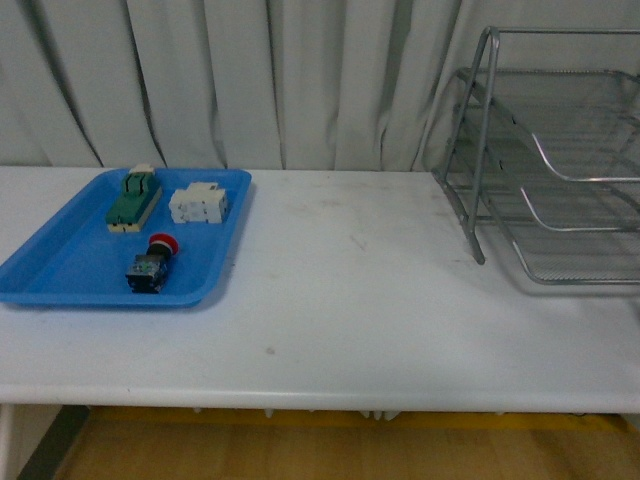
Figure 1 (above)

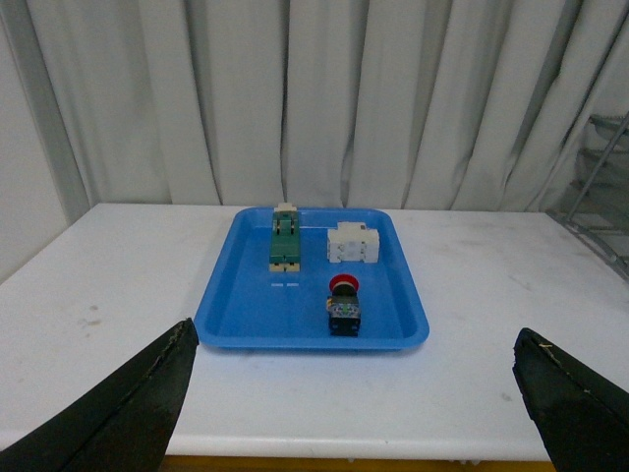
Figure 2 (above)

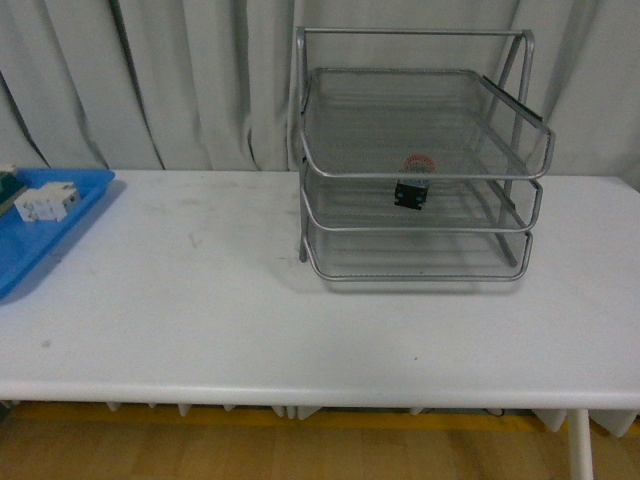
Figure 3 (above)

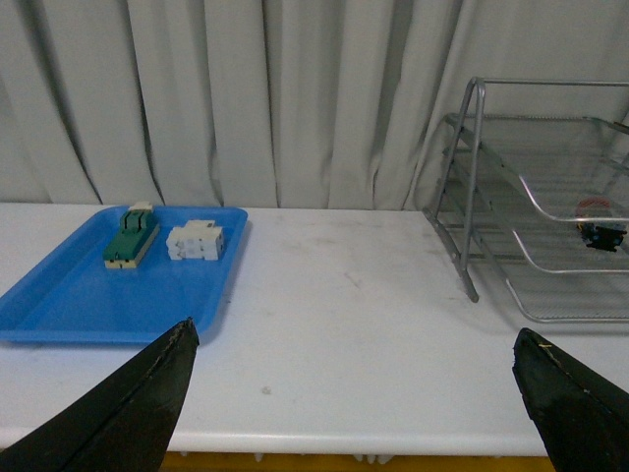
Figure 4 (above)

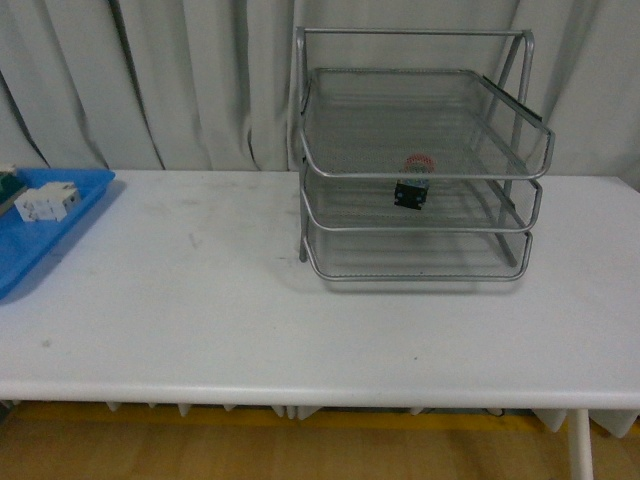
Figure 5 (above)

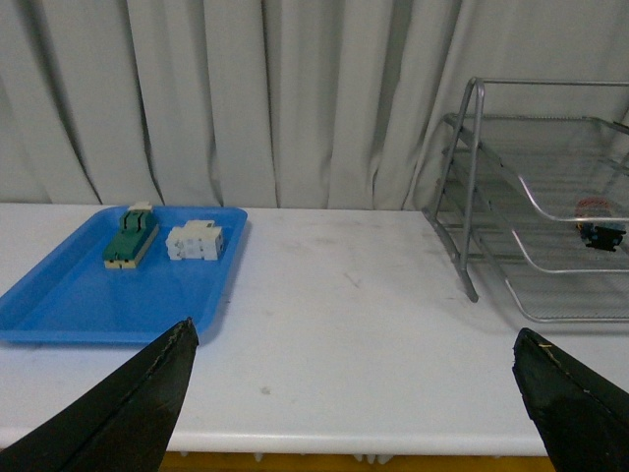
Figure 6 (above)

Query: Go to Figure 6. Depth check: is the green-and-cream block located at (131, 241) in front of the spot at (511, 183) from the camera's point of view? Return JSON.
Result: {"result": false}
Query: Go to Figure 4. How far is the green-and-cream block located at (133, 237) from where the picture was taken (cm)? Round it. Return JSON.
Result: {"result_cm": 59}
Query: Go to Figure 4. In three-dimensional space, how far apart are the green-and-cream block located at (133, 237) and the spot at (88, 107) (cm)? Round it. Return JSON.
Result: {"result_cm": 24}
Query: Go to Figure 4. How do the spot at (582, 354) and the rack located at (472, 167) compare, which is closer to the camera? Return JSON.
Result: {"result": "spot at (582, 354)"}
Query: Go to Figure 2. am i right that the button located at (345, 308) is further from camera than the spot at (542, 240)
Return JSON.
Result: {"result": false}
